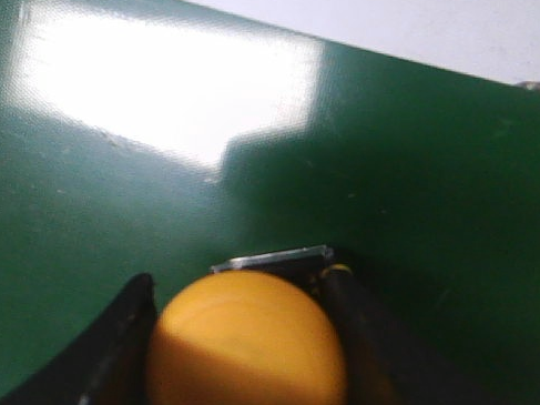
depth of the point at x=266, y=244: 6.8 inches
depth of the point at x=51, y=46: 6.7 inches
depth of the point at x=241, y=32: 6.7 inches
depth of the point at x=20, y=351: 6.9 inches
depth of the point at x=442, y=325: 6.9 inches
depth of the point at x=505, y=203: 6.8 inches
